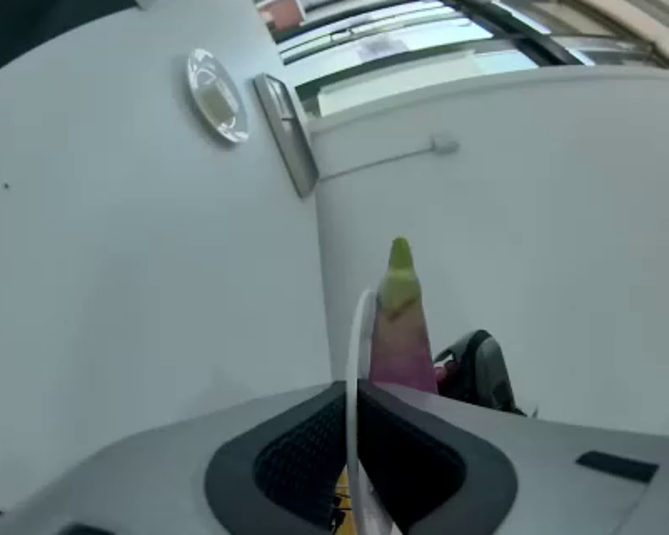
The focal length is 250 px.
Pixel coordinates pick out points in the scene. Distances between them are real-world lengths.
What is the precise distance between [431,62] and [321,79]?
2.965 ft

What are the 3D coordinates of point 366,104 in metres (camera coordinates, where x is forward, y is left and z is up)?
(1.024, -0.143, 0.751)

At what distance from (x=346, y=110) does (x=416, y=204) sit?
594mm

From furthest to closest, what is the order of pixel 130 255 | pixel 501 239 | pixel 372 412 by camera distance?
pixel 501 239 > pixel 130 255 > pixel 372 412

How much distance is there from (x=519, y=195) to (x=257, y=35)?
3.195 feet

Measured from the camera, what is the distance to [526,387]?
0.553 meters

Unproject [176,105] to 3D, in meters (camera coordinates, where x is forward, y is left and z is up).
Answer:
(0.227, 0.179, 0.180)

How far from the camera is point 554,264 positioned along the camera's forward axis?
631mm

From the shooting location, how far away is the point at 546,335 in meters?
0.581

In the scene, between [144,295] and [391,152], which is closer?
[144,295]

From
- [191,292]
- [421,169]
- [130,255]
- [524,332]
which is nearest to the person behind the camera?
[130,255]

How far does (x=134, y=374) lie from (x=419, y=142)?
1.058 metres

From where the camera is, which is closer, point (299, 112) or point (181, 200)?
point (181, 200)

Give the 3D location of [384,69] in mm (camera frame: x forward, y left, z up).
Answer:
(1654, -390, 1574)

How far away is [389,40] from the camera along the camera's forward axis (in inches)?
71.08

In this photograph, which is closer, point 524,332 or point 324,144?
point 524,332

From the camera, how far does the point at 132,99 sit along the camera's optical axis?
16.9 cm

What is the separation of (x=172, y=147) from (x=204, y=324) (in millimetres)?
183

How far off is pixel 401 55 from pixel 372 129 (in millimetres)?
1424

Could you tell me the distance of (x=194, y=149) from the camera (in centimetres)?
25.4

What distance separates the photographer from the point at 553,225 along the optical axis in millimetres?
665

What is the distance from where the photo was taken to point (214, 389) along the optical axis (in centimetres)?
22.0

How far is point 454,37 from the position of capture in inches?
63.83
